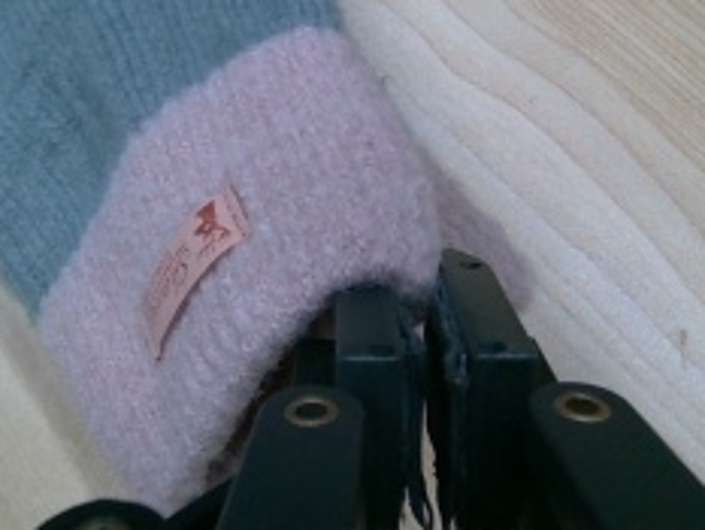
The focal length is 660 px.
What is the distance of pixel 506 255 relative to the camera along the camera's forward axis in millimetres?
174

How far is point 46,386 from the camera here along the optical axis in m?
0.168

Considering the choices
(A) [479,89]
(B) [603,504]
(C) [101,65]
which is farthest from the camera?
(A) [479,89]

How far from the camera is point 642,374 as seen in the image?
0.165 meters

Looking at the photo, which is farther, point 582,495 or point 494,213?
point 494,213

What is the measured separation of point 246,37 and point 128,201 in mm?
51

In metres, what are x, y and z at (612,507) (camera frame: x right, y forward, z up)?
(0.022, 0.056, -0.021)

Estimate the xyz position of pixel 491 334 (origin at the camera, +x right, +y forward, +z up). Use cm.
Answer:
(1.7, 8.0, -0.8)

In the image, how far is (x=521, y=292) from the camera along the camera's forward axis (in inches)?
6.75

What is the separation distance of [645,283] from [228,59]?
120 millimetres

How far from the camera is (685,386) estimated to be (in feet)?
0.539

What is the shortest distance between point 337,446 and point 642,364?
0.417 ft

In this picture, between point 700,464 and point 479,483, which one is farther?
point 700,464

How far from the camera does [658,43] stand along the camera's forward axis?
190 millimetres

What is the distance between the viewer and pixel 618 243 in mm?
174

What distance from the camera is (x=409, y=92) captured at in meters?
0.188

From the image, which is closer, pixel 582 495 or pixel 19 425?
pixel 582 495

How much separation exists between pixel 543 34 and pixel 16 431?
0.180 metres

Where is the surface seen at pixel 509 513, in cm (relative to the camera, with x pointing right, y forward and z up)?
(1.8, 7.6, -2.9)

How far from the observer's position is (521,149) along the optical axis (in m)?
0.182

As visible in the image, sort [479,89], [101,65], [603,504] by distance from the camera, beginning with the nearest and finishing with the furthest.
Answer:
[603,504] → [101,65] → [479,89]
